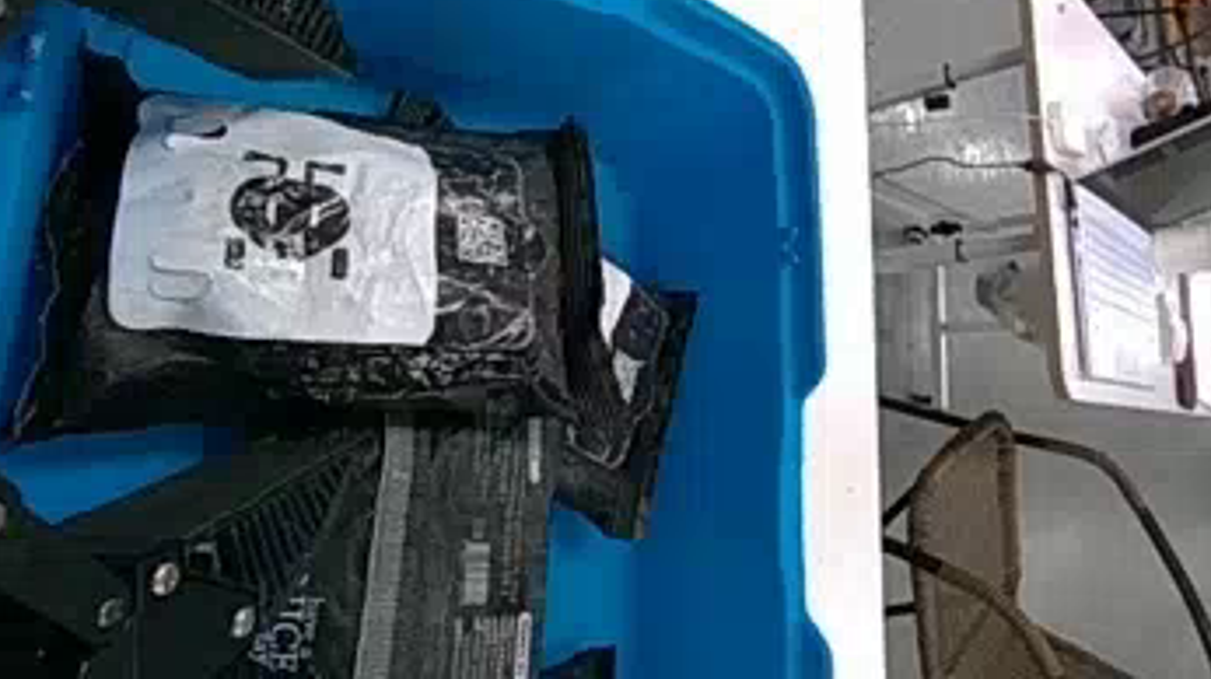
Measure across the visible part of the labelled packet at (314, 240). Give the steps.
True span ≈ 12.7 cm
Edges: (47, 250), (596, 230)
Span in pixels = sqrt((596 - 47)^2 + (250 - 230)^2) = 549 px
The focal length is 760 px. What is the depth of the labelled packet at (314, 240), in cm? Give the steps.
Distance = focal length * true span / span in pixels = 760 * 12.7 / 549 = 17.6 cm
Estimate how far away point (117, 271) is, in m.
0.15
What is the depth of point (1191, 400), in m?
1.29
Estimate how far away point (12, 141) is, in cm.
14.7
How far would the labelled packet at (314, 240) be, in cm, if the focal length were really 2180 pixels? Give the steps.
Distance = focal length * true span / span in pixels = 2180 * 12.7 / 549 = 50.4 cm
